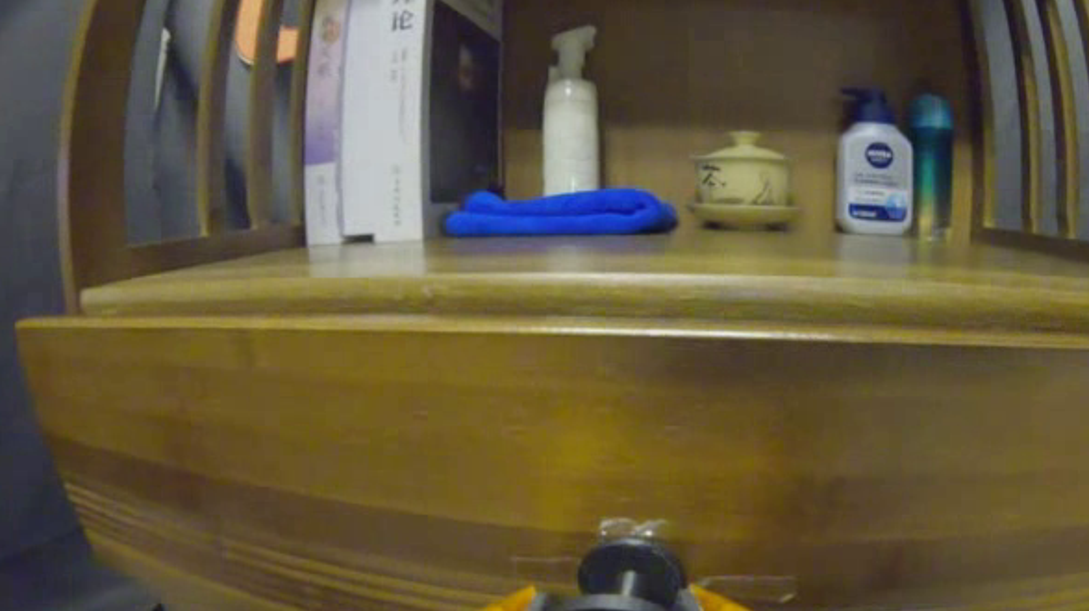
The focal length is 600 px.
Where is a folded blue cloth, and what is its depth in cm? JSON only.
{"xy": [560, 213], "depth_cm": 36.7}
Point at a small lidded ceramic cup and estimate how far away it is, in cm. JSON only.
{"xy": [743, 176], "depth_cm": 40.3}
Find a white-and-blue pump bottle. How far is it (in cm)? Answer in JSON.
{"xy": [875, 163], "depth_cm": 42.5}
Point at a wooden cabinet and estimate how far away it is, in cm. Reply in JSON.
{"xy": [680, 463], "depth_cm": 15.1}
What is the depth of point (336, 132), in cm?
35.3
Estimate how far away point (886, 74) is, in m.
0.431
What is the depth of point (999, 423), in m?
0.139
